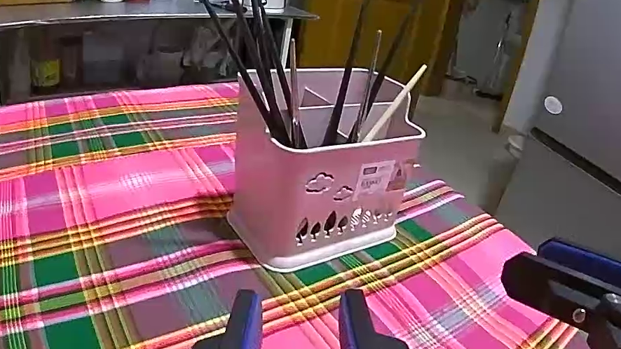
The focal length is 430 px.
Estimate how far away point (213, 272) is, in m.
0.334
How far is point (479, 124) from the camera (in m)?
3.086
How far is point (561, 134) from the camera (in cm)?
106.3
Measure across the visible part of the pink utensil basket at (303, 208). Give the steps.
Real size ≈ 15.3 cm
Edges: (235, 163), (407, 178)
Size in the image = √((407 - 235)² + (178 - 163)²) = 173 px
